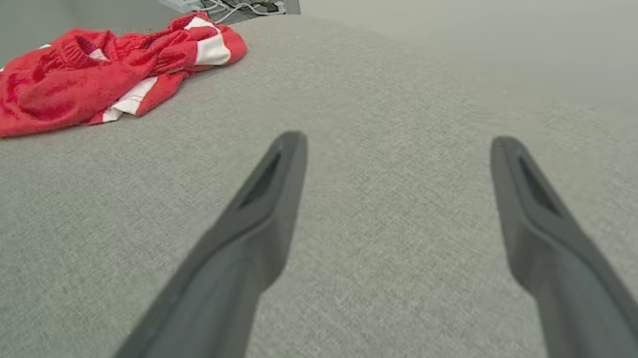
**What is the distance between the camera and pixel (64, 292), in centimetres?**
27.7 centimetres

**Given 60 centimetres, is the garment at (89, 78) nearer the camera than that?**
yes

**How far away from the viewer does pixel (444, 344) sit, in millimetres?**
207 millimetres

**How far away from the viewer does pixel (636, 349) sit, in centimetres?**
5.8 centimetres

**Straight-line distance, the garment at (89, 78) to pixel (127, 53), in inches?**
3.2 inches

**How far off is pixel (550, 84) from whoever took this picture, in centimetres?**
66.2 centimetres

